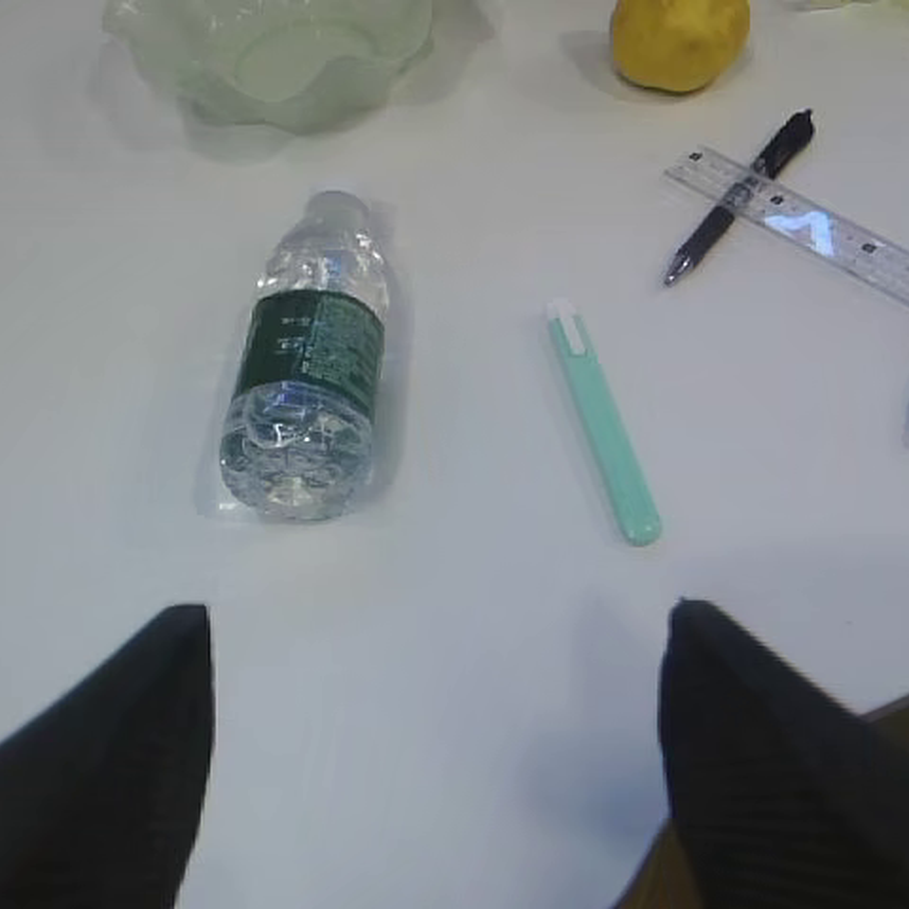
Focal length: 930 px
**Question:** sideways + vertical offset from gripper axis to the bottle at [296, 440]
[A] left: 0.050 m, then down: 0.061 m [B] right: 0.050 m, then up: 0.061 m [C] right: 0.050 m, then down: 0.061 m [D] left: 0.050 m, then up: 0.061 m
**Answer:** A

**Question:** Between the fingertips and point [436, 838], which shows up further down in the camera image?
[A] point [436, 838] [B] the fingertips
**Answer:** A

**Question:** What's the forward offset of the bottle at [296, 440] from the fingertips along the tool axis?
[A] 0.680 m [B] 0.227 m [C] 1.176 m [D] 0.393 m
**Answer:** B

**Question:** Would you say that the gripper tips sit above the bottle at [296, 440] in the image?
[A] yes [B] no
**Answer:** B

